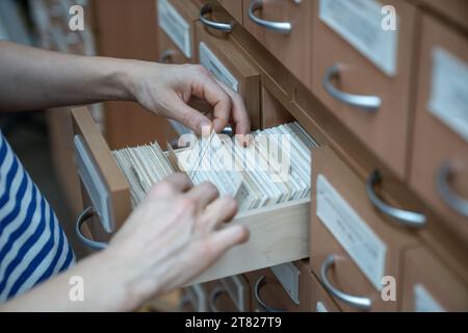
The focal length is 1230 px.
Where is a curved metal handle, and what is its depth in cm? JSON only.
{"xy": [392, 210], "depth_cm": 107.3}
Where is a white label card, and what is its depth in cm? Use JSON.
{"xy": [352, 232], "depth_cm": 115.2}
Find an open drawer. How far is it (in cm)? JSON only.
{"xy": [115, 208], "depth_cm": 118.8}
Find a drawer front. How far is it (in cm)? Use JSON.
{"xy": [352, 236], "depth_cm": 115.3}
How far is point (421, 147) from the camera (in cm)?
101.3
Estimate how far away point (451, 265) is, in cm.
103.7
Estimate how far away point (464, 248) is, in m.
1.041
